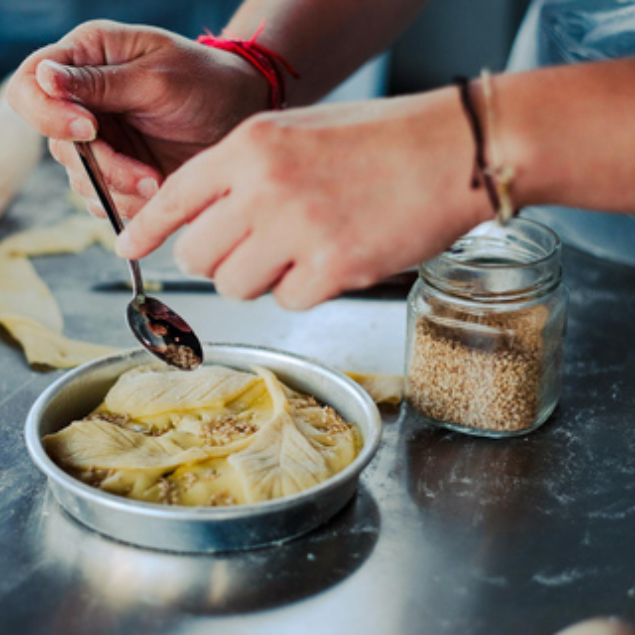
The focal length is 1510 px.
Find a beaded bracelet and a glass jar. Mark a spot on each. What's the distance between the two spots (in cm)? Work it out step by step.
Beaded bracelet: at (483, 169), depth ≈ 68.1 cm
Glass jar: at (489, 332), depth ≈ 78.4 cm
Gap in the image plane ≈ 7.8 cm
Depth gap = 78.4 − 68.1 = 10.3 cm
Total distance = √(gap in the image plane² + depth gap²) = √(7.8² + 10.3²) = 12.9 cm
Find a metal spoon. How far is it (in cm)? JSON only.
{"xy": [145, 306], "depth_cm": 84.7}
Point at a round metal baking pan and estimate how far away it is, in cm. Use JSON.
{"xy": [185, 518], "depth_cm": 70.1}
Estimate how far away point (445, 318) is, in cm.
79.5
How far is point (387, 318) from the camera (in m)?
0.960
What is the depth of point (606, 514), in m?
0.756
